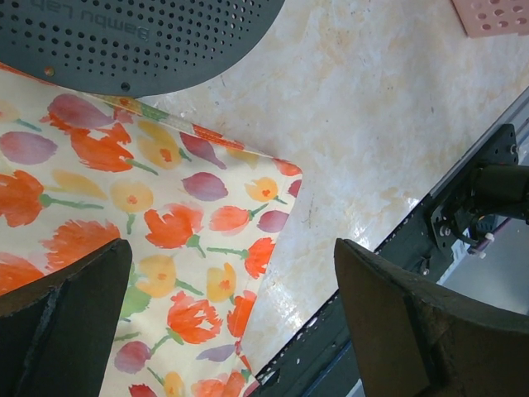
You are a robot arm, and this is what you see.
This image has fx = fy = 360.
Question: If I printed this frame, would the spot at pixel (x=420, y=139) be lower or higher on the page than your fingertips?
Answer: In the frame, the spot at pixel (x=420, y=139) appears higher than the fingertips.

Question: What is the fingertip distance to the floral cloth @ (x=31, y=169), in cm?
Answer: About 12.4 cm straight-line.

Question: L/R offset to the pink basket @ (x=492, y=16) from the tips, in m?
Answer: Approximately 0.261 m to the right.

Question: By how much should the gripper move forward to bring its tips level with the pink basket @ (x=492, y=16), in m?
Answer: 0.286 m.

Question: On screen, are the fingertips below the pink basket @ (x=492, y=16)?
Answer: Yes.

